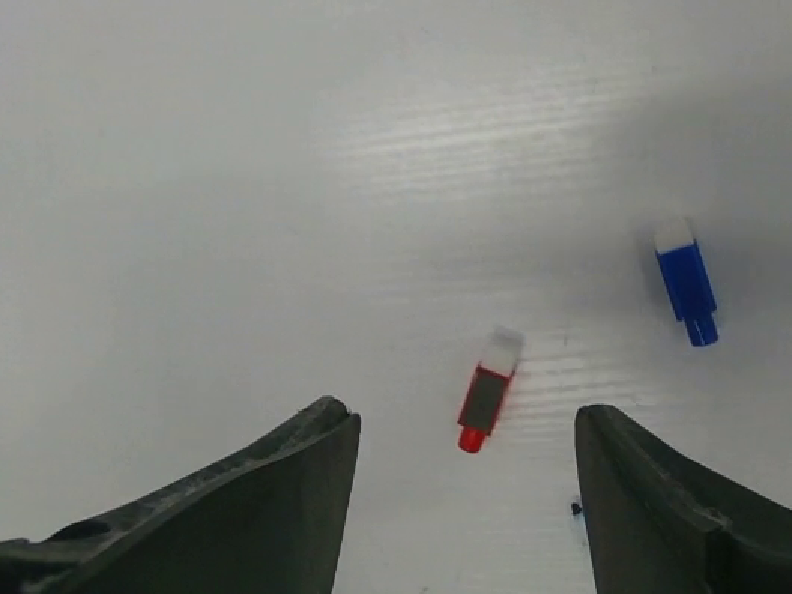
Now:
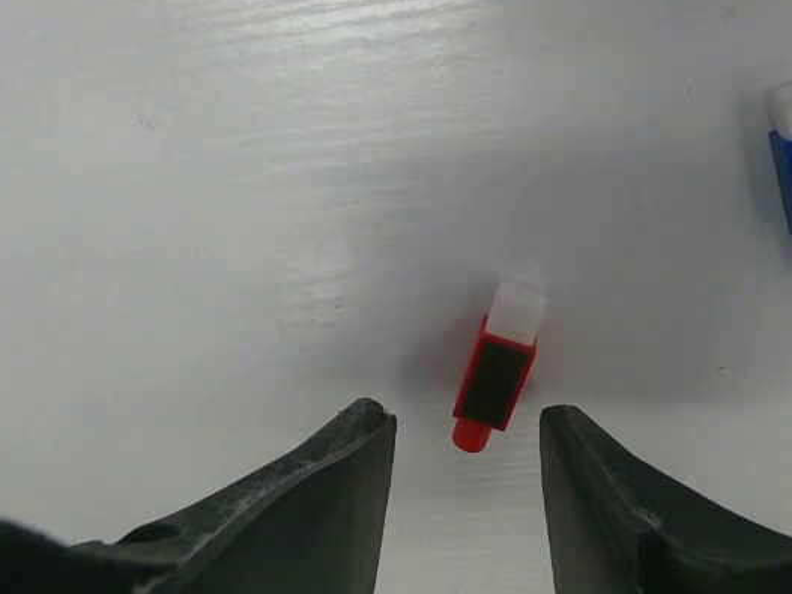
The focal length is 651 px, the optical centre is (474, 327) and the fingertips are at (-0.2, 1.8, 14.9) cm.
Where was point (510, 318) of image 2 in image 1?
[494, 356]
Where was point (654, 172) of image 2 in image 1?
[585, 269]
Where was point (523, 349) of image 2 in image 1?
[503, 379]
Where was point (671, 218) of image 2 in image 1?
[597, 299]
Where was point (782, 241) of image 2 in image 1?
[669, 319]
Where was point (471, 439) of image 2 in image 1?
[471, 442]
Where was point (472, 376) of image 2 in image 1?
[471, 394]
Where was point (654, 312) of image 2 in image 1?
[588, 360]
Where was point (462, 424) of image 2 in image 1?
[465, 430]
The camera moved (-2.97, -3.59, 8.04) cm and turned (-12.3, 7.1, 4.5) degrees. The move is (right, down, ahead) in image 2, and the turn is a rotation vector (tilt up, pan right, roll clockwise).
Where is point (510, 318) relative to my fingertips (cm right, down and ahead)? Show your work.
In image 1: (494, 356)
Lens distortion: small
Without the rotation = (494, 356) rotated by (12.3, -7.1, -4.5) degrees = (409, 216)
Disparity in y = 216 − 318 = -102 px
Pixels from centre = 216 − 327 = -111 px
Depth = (focal length × move down − pixels from centre × move ahead) / disparity = (651 × (-3.59) − (-111) × 8.04) / (-102) = (-2337.09 − (-892.44)) / (-102) = -1444.65 / (-102) = 14.2 cm
Right of the camera = (x − centre x) × depth / focal length = (510 − 474) × 14.2 / 651 = 0.8 cm
Down from the camera = (y − centre y) × depth / focal length = (318 − 327) × 14.2 / 651 = -0.2 cm
From the fingertips = (right, down, depth) − fingertips = (0.8, -0.2, 14.2) − (-0.2, 1.8, 14.9) = (1.0, -2.0, -0.7) cm
Between the fingers? no
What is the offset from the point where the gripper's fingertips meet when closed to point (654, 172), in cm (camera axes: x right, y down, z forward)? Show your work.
In image 1: (585, 269)
Lens distortion: small
Without the rotation = (585, 269) rotated by (12.3, -7.1, -4.5) degrees = (496, 119)
Disparity in x = 496 − 654 = -158 px
Pixels from centre = 496 − 474 = 22 px
Depth = (focal length × move right − pixels from centre × move ahead) / disparity = (651 × (-2.97) − 22 × 8.04) / (-158) = (-1933.47 − 176.88) / (-158) = -2110.35 / (-158) = 13.4 cm
Right of the camera = (x − centre x) × depth / focal length = (654 − 474) × 13.4 / 651 = 3.7 cm
Down from the camera = (y − centre y) × depth / focal length = (172 − 327) × 13.4 / 651 = -3.2 cm
From the fingertips = (right, down, depth) − fingertips = (3.7, -3.2, 13.4) − (-0.2, 1.8, 14.9) = (3.9, -5.0, -1.5) cm
Between the fingers? no
